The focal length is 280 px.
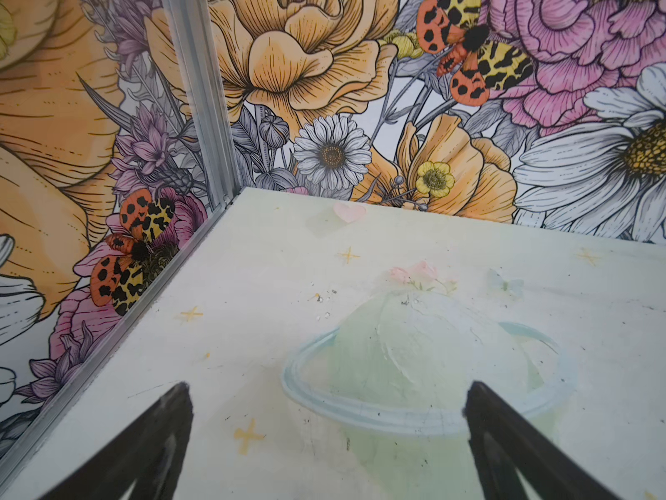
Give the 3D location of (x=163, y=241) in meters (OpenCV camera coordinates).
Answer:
(-0.235, -0.012, 0.388)

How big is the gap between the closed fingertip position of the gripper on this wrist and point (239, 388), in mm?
181

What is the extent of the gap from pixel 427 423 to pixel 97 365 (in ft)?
1.036

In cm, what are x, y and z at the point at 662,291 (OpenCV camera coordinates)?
(40.2, 4.7, 34.4)

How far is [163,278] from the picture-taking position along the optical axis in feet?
1.267

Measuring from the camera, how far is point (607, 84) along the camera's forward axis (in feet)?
1.081

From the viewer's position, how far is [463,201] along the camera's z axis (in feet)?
1.493

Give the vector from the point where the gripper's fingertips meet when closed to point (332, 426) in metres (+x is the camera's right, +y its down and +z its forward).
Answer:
(0.001, 0.082, 0.131)

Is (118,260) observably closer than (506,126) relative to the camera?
Yes

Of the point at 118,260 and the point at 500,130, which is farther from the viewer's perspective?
the point at 500,130

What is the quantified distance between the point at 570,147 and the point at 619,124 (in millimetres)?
52

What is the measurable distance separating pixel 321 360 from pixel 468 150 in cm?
34.2

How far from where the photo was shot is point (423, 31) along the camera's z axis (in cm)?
33.4

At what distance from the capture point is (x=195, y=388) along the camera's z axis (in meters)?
0.243

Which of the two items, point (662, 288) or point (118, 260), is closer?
point (118, 260)

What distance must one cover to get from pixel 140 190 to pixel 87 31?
0.148 meters

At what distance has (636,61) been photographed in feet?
1.028

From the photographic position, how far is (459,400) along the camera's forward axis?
0.244 meters

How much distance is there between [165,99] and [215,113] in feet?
0.266

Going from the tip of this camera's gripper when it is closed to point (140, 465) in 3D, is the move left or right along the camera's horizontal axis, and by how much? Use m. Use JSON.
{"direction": "left", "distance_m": 0.046}

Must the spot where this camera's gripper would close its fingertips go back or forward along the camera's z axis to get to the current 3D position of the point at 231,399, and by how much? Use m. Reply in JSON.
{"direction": "forward", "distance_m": 0.143}

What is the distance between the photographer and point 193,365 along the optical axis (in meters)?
0.258

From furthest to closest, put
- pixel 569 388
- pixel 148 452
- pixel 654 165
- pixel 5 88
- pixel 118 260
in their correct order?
pixel 654 165
pixel 118 260
pixel 569 388
pixel 5 88
pixel 148 452

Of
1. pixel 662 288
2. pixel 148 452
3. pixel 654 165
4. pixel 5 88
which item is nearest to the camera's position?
pixel 148 452

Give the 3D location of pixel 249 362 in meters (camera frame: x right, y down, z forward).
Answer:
(-0.078, 0.097, 0.262)

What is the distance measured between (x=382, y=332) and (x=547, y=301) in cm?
20.4

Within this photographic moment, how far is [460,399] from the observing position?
0.245m
